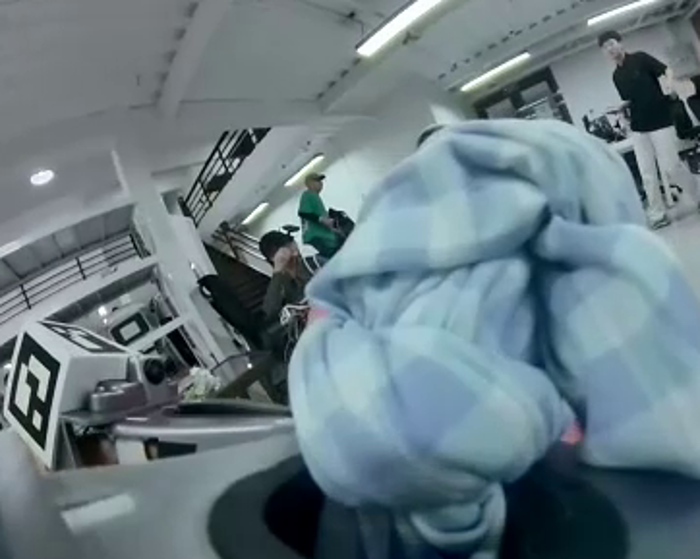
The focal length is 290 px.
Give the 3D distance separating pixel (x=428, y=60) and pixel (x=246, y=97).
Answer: 2.47 metres
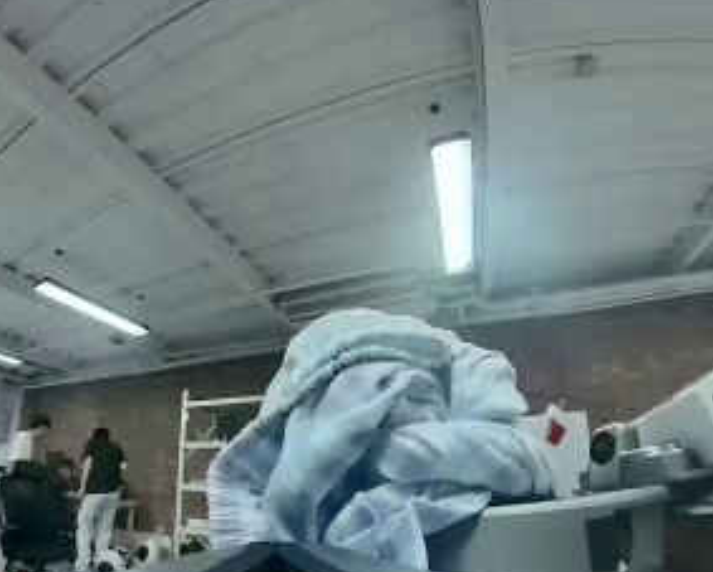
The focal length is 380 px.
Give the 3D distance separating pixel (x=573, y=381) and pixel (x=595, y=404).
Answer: 0.30 metres
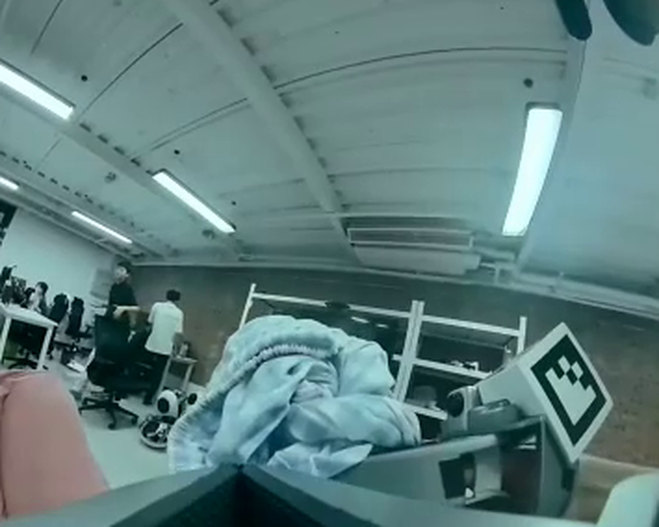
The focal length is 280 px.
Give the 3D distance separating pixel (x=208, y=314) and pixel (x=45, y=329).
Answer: 2.51 metres
